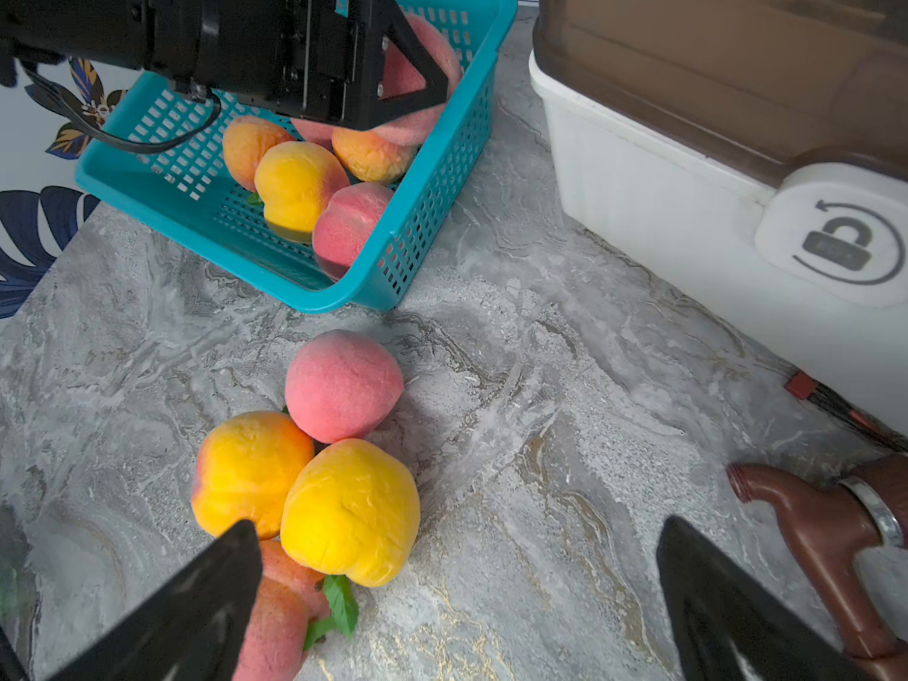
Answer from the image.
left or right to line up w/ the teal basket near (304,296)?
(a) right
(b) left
(b) left
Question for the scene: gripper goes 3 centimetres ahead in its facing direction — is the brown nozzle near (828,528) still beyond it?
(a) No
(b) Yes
(b) Yes
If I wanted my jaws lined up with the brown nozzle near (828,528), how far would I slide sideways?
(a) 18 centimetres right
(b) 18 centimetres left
(a) 18 centimetres right
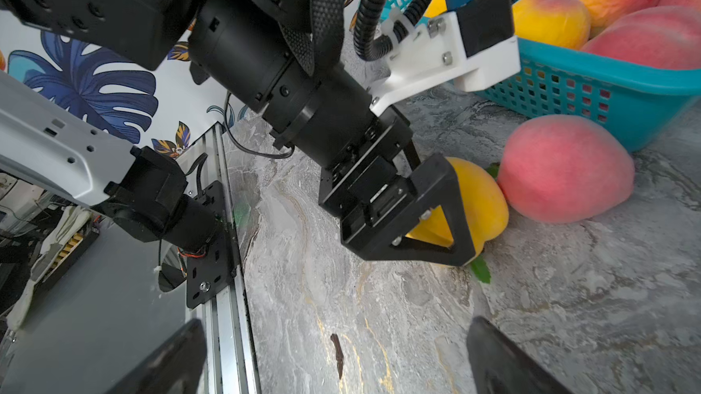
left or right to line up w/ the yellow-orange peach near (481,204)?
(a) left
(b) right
(b) right
